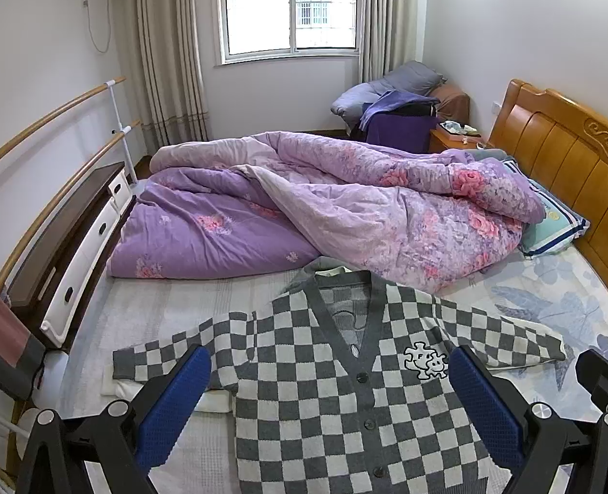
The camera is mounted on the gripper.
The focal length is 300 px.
(1) Could you estimate how far pixel (294, 318) is from the camera?
Solution: Pixel (294, 318) sits about 0.756 meters away.
(2) What's the spatial distance between the crumpled purple floral duvet near (329, 204) and pixel (294, 318)?
Solution: Around 0.388 meters.
(3) Give me the range from the camera to the striped pillow near (551, 228).
Solution: About 0.920 meters.
(4) farther from camera: the dresser near (74, 253) than the crumpled purple floral duvet near (329, 204)?
Solution: Yes
(5) camera to pixel (234, 100) distance pls
Solution: The camera is 2.707 meters from pixel (234, 100).
(6) How far back from the lens is pixel (206, 202)?
Solution: Looks like 1.088 meters.
